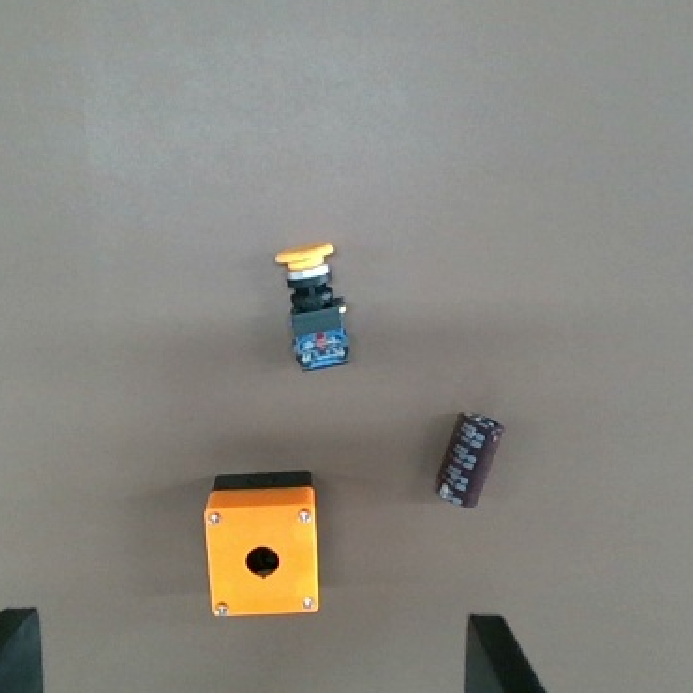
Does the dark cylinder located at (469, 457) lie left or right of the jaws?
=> Right
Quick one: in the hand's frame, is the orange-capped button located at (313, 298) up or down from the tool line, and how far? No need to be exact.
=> Up: 7 cm
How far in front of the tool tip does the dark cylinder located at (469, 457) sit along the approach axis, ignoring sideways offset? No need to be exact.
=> Roughly 34 cm
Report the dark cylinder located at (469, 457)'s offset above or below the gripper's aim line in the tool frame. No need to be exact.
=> Down: 4 cm
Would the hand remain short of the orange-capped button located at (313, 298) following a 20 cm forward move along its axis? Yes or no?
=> Yes
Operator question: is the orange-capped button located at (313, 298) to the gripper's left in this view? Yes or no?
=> No
